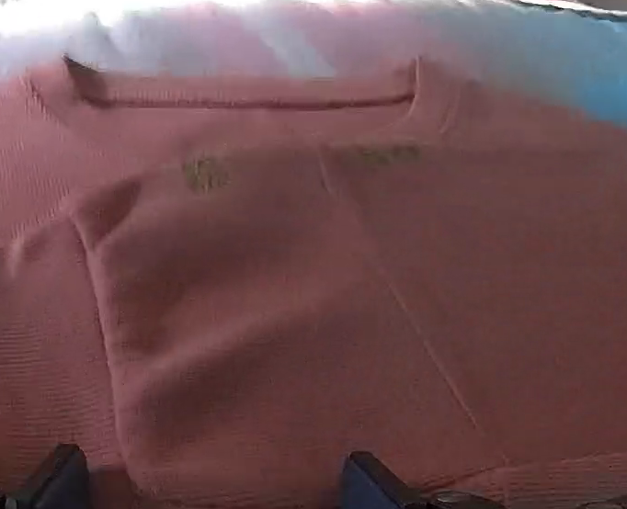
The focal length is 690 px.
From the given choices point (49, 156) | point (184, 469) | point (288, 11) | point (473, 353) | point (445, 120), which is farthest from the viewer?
point (288, 11)

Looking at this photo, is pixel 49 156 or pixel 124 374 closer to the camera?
pixel 124 374

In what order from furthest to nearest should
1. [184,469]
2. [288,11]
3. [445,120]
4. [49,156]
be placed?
[288,11] > [445,120] > [49,156] > [184,469]

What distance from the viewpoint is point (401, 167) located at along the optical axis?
0.838 feet

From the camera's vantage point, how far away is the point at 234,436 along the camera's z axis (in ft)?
0.486

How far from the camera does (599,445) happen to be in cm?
16.6

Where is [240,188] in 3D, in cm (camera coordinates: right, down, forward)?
(-2.3, -2.1, 22.2)

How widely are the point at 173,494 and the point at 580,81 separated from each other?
0.348 metres

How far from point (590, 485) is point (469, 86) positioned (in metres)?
0.219

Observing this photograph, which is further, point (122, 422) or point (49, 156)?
point (49, 156)

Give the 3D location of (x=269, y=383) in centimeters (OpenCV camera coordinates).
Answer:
(-1.0, 3.0, 16.1)

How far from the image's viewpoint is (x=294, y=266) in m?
0.194

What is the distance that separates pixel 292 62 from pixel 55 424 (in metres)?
0.226

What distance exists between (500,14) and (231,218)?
32.2 cm

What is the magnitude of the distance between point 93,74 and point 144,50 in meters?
0.041

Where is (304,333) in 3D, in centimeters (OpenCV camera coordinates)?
(-0.2, 2.0, 17.5)

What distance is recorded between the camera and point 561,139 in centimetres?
30.7

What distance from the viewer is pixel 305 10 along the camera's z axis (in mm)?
376

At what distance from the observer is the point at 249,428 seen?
151 mm

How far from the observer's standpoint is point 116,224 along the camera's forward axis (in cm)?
20.1

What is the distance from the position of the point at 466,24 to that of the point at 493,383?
297 mm

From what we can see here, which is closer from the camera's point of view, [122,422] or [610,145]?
[122,422]

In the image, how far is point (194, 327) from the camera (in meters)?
0.170
